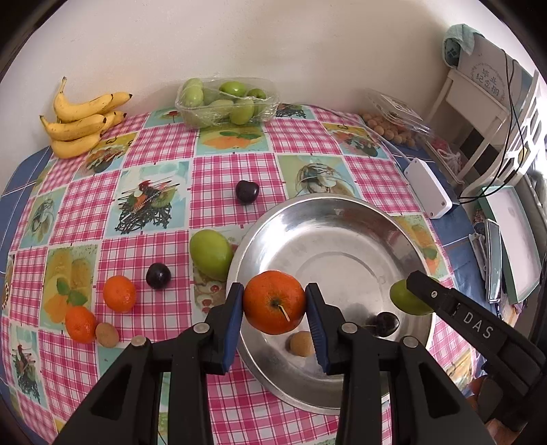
So how far away from us is the dark cherry at x=158, y=275 in this picture, in millimeters?
177 mm.
Distance, the steel bowl at x=342, y=239 to the white box at x=428, y=188, in millimeters?
221 mm.
Please identify which of the small tan longan at x=300, y=344 and the counter at x=225, y=178 is nearest the camera.
The small tan longan.
Compute the depth of the spot at pixel x=302, y=336 in camera coordinates. Use millimeters.
175 mm.
Give me the depth of the spot at pixel x=161, y=126. Use millimeters.
328 mm.
